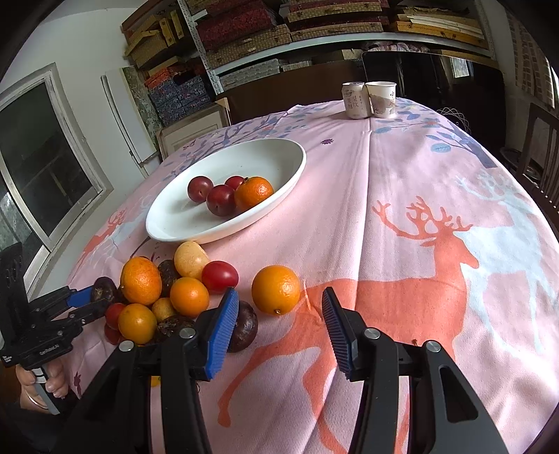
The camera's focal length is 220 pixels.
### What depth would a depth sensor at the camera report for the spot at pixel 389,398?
approx. 4.2 cm

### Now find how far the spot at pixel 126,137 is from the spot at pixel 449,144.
approx. 176.3 cm

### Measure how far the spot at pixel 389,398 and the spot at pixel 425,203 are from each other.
approx. 20.7 cm

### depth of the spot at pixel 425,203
approx. 18.9 cm

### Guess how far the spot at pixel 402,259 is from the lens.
approx. 15.7 cm

